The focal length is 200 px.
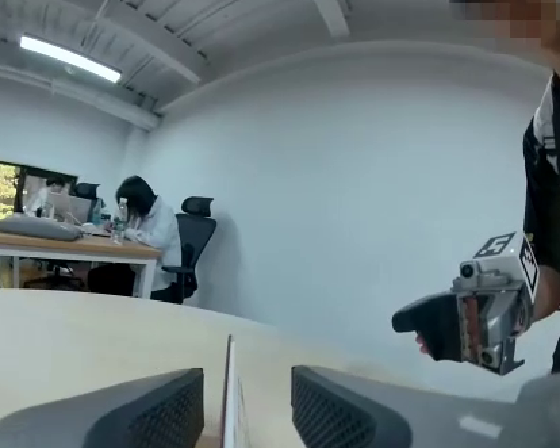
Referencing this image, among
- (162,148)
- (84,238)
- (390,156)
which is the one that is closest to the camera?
(84,238)

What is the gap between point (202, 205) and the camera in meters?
1.610

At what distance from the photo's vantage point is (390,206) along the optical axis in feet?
3.874

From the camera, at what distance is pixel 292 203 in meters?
1.461

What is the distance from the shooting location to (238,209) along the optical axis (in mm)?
1666

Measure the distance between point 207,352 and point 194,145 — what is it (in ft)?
7.728

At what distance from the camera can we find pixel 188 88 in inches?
90.39

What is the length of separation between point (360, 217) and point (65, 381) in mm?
1356

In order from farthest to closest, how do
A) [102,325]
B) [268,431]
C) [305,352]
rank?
1. [305,352]
2. [102,325]
3. [268,431]

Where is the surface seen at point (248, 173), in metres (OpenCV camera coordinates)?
(-0.254, -0.421, 1.703)

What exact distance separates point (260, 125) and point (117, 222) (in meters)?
1.412

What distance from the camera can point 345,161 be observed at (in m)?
1.359

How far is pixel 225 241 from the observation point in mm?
1659

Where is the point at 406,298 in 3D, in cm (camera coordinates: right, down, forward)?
(71.5, 37.7, 102.5)

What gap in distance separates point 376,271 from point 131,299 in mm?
1185

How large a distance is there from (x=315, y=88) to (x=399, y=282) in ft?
5.002

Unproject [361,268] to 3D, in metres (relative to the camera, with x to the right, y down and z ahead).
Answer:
(0.485, 0.247, 1.171)

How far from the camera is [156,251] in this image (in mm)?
908

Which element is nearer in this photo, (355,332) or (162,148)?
(355,332)

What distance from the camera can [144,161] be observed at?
272.7 centimetres

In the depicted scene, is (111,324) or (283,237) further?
(283,237)

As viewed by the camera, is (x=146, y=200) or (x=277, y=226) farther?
(x=277, y=226)

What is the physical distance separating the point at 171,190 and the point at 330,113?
1.814 meters
